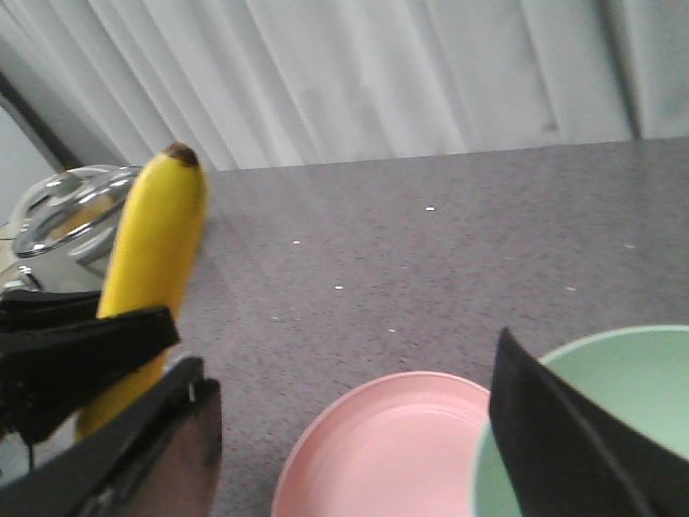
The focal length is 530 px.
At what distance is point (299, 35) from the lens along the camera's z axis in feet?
2.629

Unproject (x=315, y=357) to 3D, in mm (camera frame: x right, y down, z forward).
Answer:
(-26, 116, 552)

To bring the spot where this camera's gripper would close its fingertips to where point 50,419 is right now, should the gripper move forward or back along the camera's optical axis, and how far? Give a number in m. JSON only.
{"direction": "forward", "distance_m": 0.121}

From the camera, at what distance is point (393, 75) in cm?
76.9

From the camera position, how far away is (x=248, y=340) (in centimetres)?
62.4

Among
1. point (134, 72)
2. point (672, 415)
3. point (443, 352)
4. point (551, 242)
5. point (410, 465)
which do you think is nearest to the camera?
point (672, 415)

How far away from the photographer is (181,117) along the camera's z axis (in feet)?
3.689

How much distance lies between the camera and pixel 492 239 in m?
0.594

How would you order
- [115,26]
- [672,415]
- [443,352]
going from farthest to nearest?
[115,26] > [443,352] > [672,415]

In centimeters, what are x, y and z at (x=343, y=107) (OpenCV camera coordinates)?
(0.4, -22.2, 85.1)

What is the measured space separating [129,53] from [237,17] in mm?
339

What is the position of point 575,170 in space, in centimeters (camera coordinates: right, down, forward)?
(27.8, -9.0, 63.5)

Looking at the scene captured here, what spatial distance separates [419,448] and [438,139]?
50.6cm

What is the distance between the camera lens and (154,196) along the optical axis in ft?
0.842

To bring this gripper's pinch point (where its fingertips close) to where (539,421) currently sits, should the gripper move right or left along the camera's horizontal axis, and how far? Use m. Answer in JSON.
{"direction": "right", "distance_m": 0.030}

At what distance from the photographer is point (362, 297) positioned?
0.602m

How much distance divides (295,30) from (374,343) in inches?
19.95

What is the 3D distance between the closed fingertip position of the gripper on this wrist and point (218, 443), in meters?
0.031

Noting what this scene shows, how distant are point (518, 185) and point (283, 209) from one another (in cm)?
38.6

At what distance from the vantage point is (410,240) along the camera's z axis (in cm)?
65.8

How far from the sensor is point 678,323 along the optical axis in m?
0.413

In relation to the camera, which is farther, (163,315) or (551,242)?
(551,242)

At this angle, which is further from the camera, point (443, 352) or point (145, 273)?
point (443, 352)

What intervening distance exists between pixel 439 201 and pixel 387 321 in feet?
0.720

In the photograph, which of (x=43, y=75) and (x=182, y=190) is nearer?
(x=182, y=190)

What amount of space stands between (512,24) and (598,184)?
211 mm

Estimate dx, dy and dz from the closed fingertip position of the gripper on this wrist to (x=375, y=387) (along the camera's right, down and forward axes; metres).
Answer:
(0.026, 0.088, 0.336)
